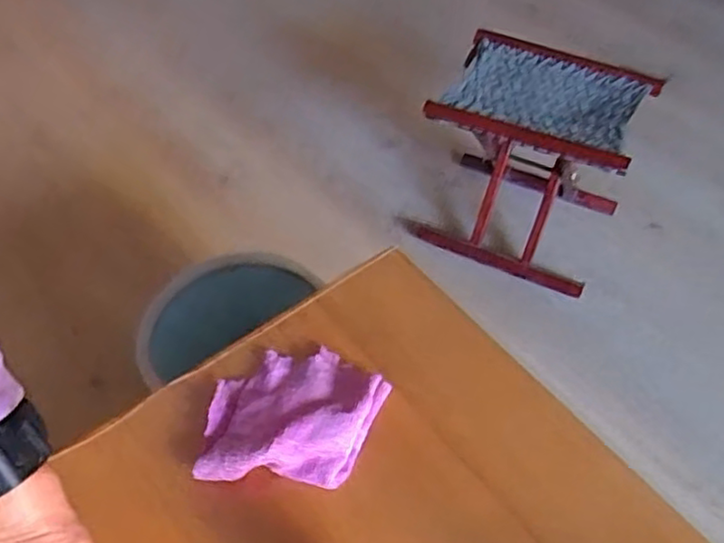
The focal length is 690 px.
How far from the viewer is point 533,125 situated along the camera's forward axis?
41.08 inches

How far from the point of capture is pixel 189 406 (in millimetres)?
613

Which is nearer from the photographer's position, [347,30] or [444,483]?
[444,483]

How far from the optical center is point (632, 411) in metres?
1.066

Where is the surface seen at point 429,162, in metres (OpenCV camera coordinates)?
(0.144, -0.228, 1.461)

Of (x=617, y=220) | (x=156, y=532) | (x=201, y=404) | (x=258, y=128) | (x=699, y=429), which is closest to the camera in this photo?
(x=156, y=532)

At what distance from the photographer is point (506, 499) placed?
1.766 feet

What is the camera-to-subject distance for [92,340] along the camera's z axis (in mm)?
1273

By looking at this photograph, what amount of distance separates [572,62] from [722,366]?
1.845 ft

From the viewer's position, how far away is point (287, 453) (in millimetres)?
539

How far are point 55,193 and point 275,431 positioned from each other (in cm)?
113.7

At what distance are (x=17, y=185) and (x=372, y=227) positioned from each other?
81.3cm

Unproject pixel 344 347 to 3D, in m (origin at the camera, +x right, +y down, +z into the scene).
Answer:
(-0.016, 0.070, 0.636)

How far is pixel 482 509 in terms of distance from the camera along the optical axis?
1.748ft

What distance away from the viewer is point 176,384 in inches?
24.21

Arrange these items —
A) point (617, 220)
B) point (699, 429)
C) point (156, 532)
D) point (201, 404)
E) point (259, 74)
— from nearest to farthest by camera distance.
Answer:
1. point (156, 532)
2. point (201, 404)
3. point (699, 429)
4. point (617, 220)
5. point (259, 74)

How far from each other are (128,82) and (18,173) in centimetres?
34.2

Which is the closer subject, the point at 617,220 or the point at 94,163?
the point at 617,220

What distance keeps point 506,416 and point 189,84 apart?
4.349ft

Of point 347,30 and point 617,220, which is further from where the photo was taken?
point 347,30

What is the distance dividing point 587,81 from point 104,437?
0.871 metres

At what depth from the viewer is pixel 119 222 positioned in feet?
4.443

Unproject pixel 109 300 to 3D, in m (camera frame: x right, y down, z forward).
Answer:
(-0.456, 0.053, 1.272)
